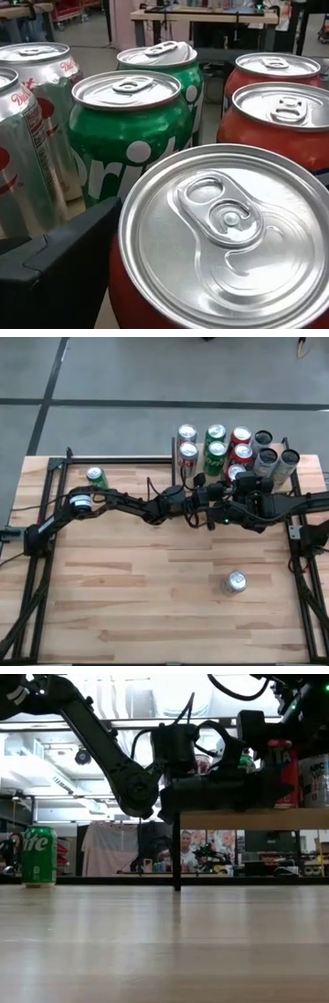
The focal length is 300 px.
The camera is separated from the red Fanta strawberry can seen at (232, 237) by 7.4 cm.
The range from the camera to point (170, 203) is 8.4 cm.
Point (308, 221) appears at a camera distance of 7.5 cm.
